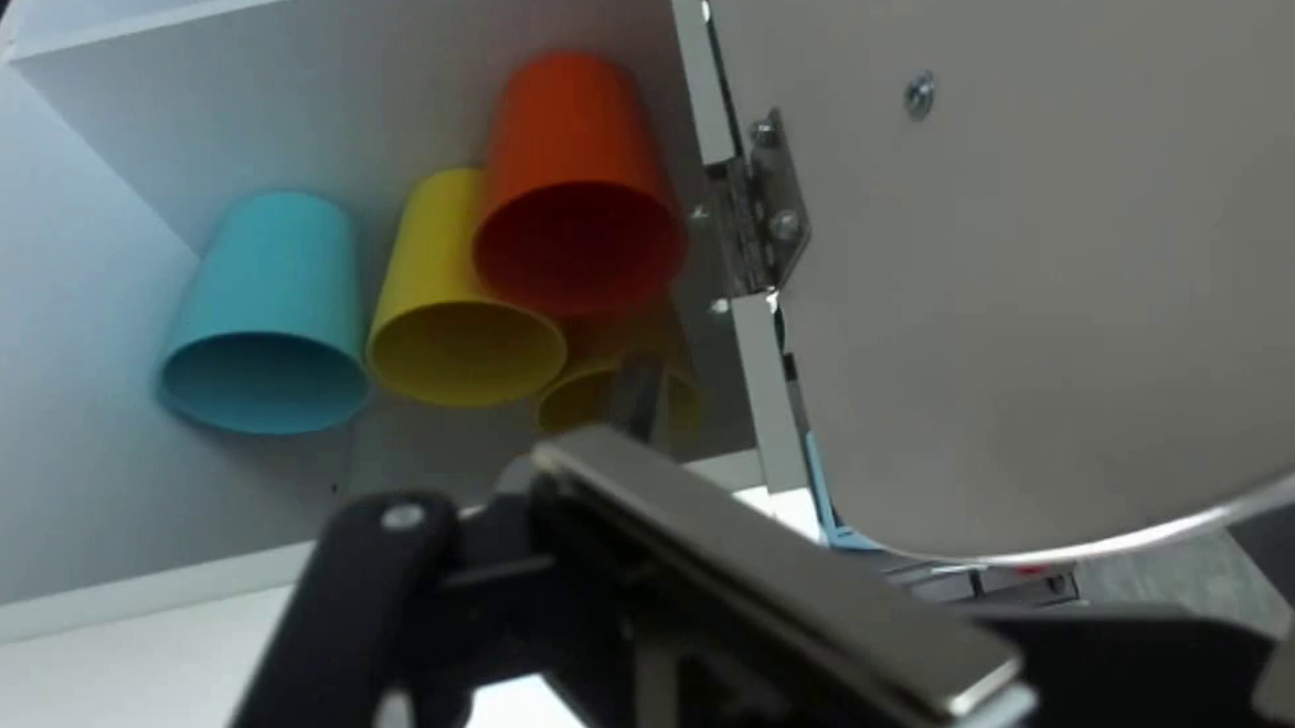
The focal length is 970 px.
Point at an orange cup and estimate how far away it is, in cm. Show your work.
Position in the image: (579, 234)
Edge pixels: (569, 316), (607, 61)
Size in the image = sqrt((607 - 569)^2 + (316 - 61)^2) = 258 px
Actual size: about 10.1 cm
Depth = focal length * actual size / size in the image = 970 * 10.1 / 258 = 38.0 cm
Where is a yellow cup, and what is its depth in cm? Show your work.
Position in the image: (461, 351)
Edge pixels: (401, 221), (492, 402)
Size in the image = sqrt((492 - 401)^2 + (402 - 221)^2) = 203 px
Actual size: about 8.5 cm
Depth = focal length * actual size / size in the image = 970 * 8.5 / 203 = 40.6 cm
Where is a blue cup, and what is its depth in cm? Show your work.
Position in the image: (260, 373)
Edge pixels: (262, 193), (262, 432)
Size in the image = 432 - 193 = 239 px
Actual size: about 10.0 cm
Depth = focal length * actual size / size in the image = 970 * 10.0 / 239 = 40.6 cm
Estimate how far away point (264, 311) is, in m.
0.372
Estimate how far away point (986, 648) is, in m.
0.075
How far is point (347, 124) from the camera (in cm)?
39.8
